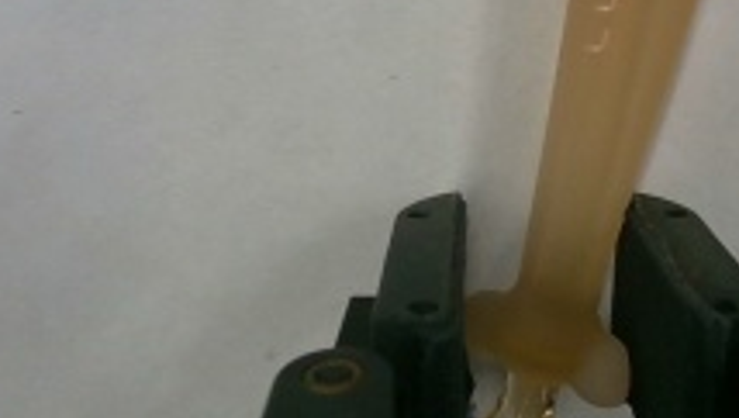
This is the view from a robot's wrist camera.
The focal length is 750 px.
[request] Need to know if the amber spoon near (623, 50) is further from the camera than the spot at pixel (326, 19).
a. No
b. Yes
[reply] a
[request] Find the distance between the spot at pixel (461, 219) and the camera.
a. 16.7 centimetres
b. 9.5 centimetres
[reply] b
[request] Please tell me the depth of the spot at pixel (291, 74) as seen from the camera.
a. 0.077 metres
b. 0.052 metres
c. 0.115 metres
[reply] c
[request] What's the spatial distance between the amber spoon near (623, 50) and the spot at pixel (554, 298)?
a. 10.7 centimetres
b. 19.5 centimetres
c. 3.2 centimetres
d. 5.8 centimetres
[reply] c
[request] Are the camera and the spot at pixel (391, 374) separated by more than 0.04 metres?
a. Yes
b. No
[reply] a
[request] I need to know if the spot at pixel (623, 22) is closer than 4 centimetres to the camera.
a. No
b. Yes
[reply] a
